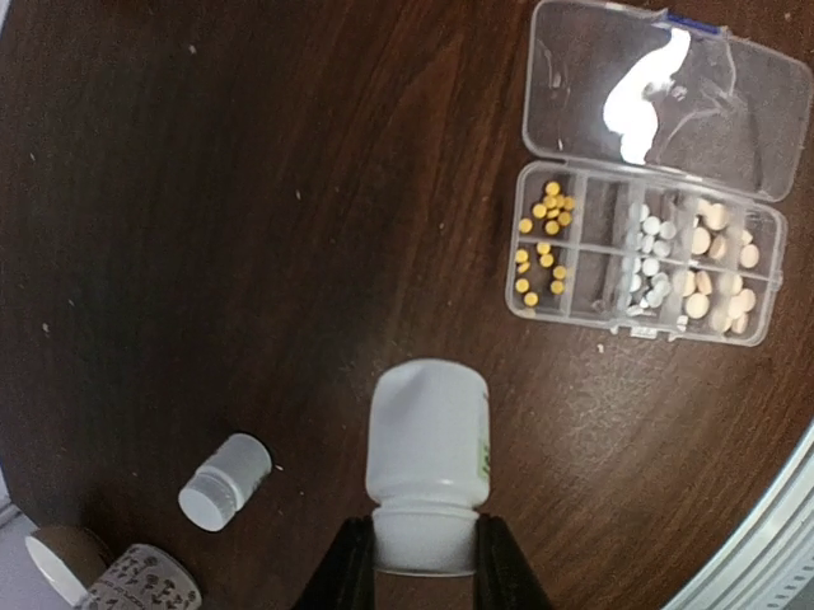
Prompt: What's the distance from my viewpoint to the organiser?
A) 372 millimetres
B) 100 millimetres
C) 155 millimetres
D) 240 millimetres
Response: C) 155 millimetres

Prompt: the small white bottle seen at [427, 450] broader than 54 millimetres
A) Yes
B) No
Response: B) No

Prompt: The small white bottle seen at [427, 450] — depth?
A) 23 millimetres
B) 182 millimetres
C) 46 millimetres
D) 92 millimetres
Response: D) 92 millimetres

Prompt: Based on this photo, what's the distance between the organiser seen at [663, 117] and the small white bottle seen at [427, 450]?
A) 365 millimetres
B) 80 millimetres
C) 171 millimetres
D) 37 millimetres
Response: C) 171 millimetres

